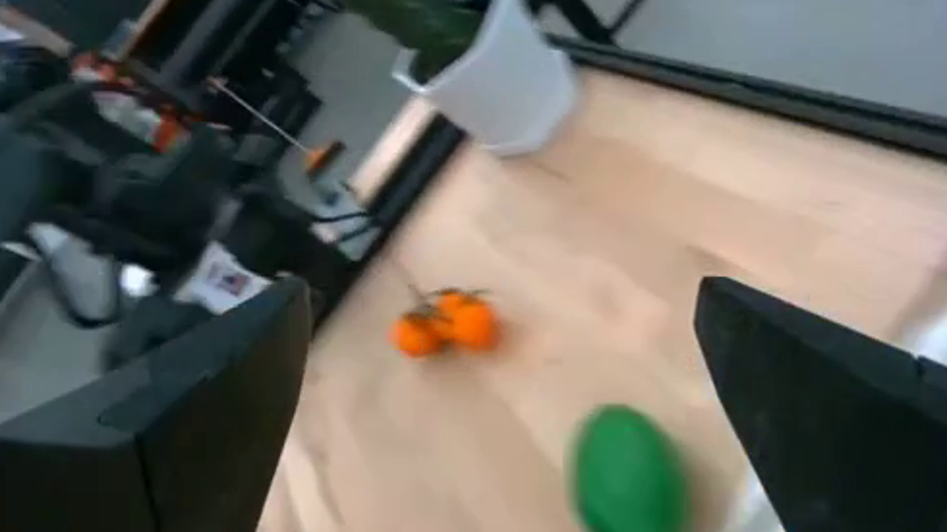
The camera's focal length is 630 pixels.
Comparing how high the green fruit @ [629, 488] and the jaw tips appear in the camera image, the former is lower.
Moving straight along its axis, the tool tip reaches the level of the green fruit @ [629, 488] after 167 mm.
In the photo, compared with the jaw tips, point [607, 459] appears lower.
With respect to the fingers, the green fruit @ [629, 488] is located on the right.
